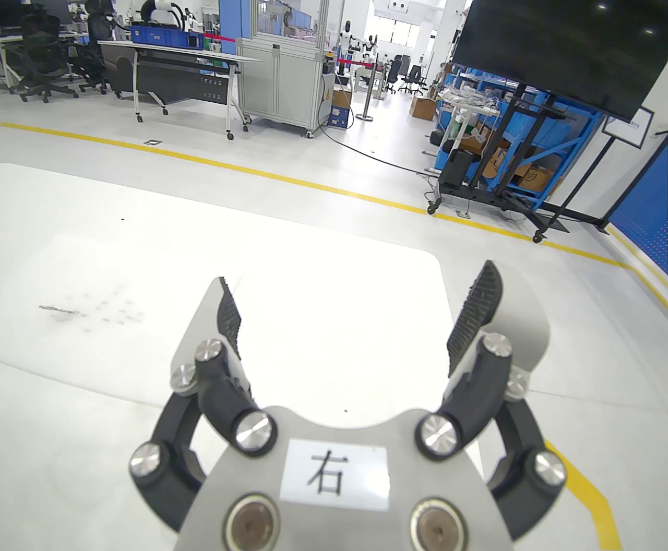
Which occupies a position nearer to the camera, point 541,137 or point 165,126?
point 541,137

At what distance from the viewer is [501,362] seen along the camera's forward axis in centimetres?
6.8

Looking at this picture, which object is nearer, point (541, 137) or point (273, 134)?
point (541, 137)

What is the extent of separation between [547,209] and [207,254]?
10.612 ft

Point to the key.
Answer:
[59,310]

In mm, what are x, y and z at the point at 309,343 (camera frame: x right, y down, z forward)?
(-38, 99, 318)

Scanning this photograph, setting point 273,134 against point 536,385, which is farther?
point 273,134

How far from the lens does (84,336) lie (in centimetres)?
26.6

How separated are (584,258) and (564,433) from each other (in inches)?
67.53

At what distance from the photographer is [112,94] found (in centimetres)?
301.9

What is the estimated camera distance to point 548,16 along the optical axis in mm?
1218

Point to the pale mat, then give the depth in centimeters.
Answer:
(104, 334), 27.4 centimeters

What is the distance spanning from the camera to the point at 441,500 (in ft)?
0.151

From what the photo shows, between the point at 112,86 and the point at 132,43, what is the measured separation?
1192 mm

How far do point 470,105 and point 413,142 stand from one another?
144.8 centimetres

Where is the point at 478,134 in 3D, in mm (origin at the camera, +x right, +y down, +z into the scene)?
(1291, -1230, 2301)

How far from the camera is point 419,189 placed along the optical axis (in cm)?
242.0

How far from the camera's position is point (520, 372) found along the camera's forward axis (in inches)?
2.95

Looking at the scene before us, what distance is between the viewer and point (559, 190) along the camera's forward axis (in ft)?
8.028
